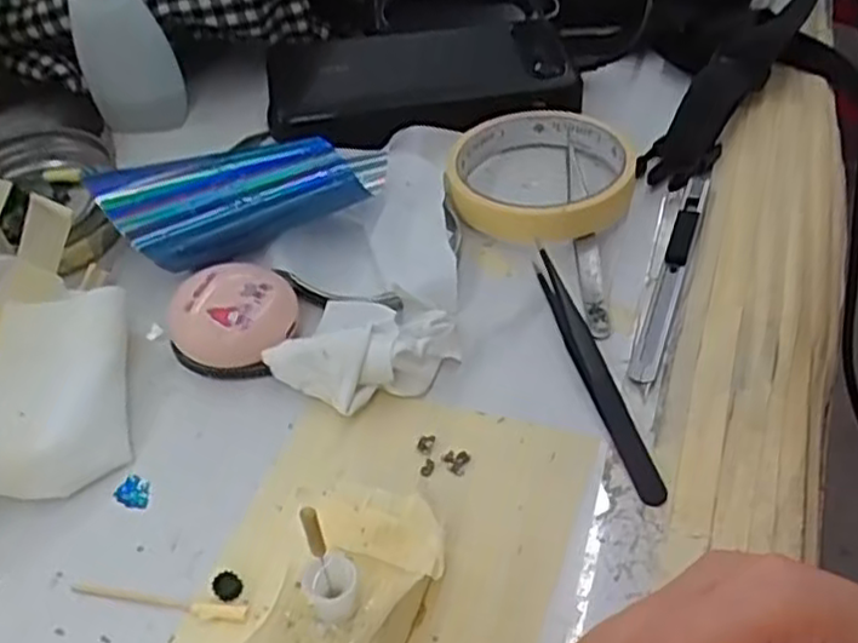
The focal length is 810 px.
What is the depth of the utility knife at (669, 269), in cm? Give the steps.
Opposite edges: (696, 176), (640, 391)
Physical span parallel to the image plane: about 9.8 cm
Apparent span = sqrt((696 - 640)^2 + (391 - 176)^2) = 222 px
Distance from the camera = focal length * physical span / apparent span = 810 * 9.8 / 222 = 35.8 cm
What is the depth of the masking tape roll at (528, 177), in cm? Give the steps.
Opposite edges: (445, 177), (635, 177)
Physical span parallel to the image plane: about 9.0 cm
Apparent span = 635 - 445 = 190 px
Distance from the camera = focal length * physical span / apparent span = 810 * 9.0 / 190 = 38.4 cm
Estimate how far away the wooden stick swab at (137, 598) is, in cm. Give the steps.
Opposite edges: (73, 591), (248, 612)
Physical span parallel to the image plane: about 5.7 cm
Apparent span = sqrt((248 - 73)^2 + (612 - 591)^2) = 176 px
Distance from the camera = focal length * physical span / apparent span = 810 * 5.7 / 176 = 26.2 cm
